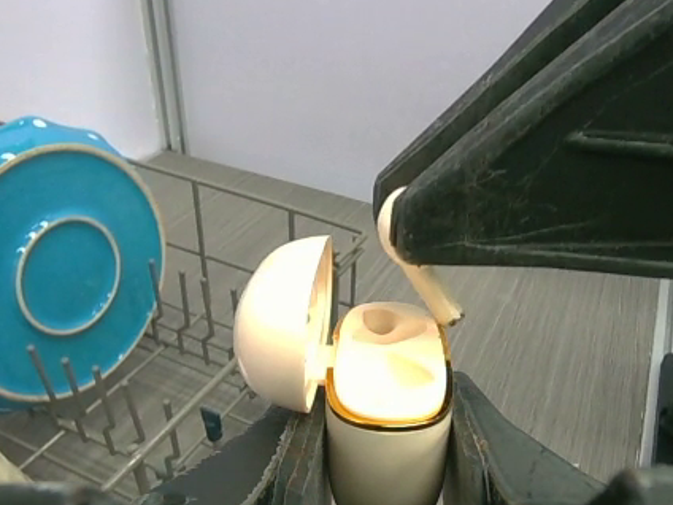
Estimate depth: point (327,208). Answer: roughly 0.822m
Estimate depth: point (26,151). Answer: roughly 0.388m
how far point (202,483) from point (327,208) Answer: roughly 0.747m
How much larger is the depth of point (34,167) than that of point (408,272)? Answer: roughly 0.274m
